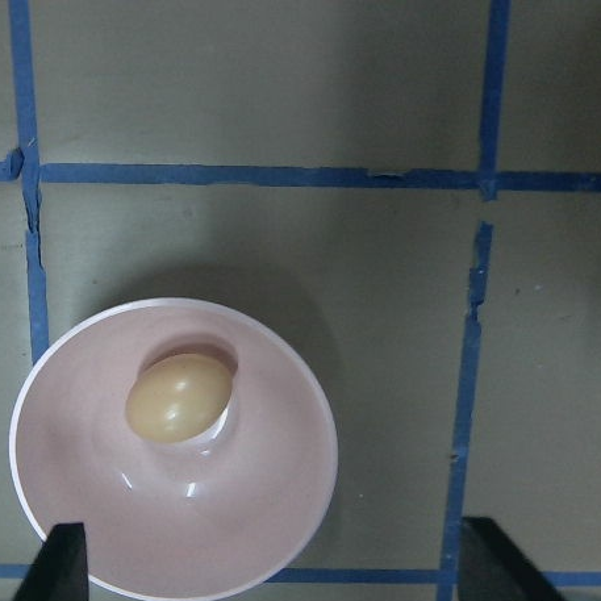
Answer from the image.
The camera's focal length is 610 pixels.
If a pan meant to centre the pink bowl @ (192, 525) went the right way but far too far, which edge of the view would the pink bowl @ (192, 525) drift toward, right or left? right
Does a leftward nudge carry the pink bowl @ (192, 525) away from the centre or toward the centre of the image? away from the centre
